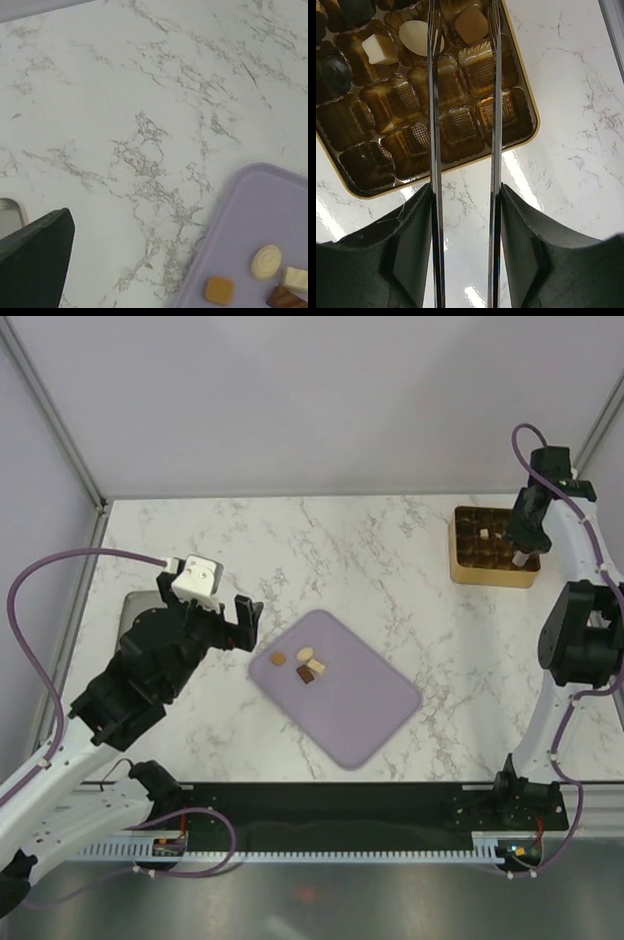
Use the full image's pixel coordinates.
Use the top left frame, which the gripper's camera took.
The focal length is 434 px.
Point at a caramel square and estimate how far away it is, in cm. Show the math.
Position in the image: (220, 289)
Endpoints: (204, 290), (233, 290)
Size in pixels = 233 - 204 = 29 px
Real size ≈ 2.7 cm
Depth = focal length * real size / size in pixels = 434 * 2.7 / 29 = 40.4 cm
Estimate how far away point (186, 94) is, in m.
0.545
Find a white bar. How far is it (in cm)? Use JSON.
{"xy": [303, 281], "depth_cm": 41.1}
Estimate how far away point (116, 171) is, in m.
0.488
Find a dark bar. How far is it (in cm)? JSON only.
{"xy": [287, 305], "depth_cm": 39.9}
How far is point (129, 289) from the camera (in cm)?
42.2
